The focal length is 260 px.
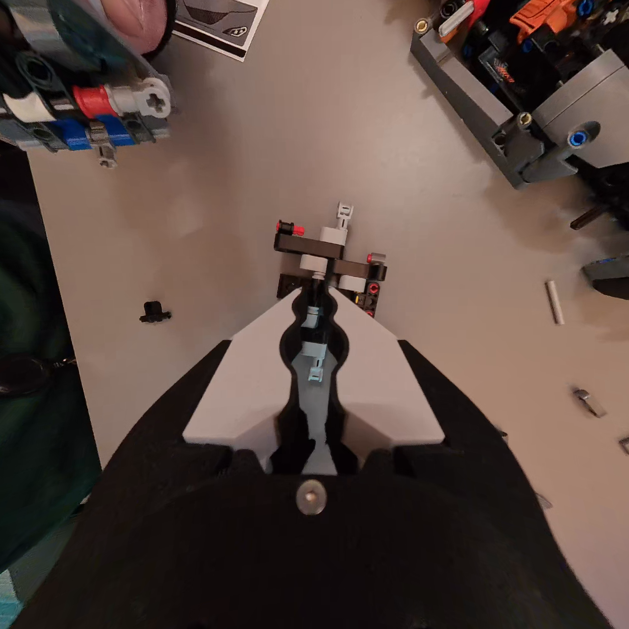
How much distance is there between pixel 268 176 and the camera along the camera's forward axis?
0.172 meters

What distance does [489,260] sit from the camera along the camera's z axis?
5.85 inches

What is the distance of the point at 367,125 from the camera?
0.157 m

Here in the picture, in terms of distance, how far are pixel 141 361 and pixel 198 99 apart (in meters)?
0.190

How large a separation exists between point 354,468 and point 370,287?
0.384 feet

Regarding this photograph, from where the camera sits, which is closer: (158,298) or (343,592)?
(343,592)

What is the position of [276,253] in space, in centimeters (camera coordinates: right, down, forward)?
(-2.5, -4.0, 17.4)

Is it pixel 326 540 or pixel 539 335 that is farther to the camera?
pixel 539 335

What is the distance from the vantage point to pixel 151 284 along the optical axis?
0.637 ft

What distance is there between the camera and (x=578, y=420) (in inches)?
5.66

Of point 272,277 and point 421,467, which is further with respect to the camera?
point 272,277

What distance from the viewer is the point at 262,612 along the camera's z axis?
0.037 m

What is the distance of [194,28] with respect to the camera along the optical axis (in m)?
0.175

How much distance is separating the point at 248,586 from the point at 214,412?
37mm

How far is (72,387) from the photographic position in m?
0.230

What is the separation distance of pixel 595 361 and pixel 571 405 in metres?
0.026

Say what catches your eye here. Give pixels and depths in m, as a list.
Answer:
- grey axle (555, 303): 0.140 m
- small black connector (155, 311): 0.188 m

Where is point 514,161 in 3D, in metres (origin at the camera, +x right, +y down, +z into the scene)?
(0.101, -0.077, 0.133)
